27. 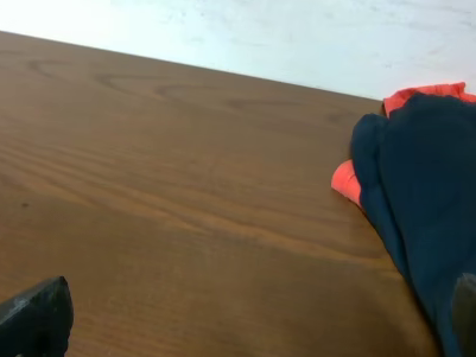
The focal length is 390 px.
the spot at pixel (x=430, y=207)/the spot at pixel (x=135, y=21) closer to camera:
The spot at pixel (x=430, y=207).
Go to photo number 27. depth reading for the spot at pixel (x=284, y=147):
17 in.
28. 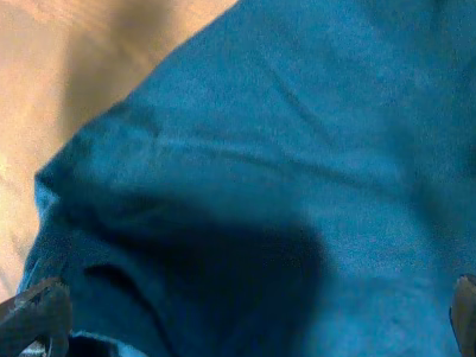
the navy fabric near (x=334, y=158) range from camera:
10 in.
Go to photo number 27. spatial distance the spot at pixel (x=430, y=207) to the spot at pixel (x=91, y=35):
23 in.
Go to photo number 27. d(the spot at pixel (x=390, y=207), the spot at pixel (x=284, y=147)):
6 in.
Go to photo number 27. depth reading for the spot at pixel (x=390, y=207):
13 in.
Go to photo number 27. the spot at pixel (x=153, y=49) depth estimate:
24 in.
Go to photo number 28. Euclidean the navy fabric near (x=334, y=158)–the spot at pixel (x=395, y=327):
4 in.
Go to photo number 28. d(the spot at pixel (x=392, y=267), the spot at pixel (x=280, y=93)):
6 in.
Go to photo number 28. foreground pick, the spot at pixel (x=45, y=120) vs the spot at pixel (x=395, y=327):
The spot at pixel (x=395, y=327).
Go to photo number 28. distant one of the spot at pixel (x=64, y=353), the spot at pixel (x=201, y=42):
The spot at pixel (x=201, y=42).
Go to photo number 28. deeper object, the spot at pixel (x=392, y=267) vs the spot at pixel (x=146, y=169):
The spot at pixel (x=146, y=169).
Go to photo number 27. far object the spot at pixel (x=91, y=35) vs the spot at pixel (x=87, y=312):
The spot at pixel (x=91, y=35).
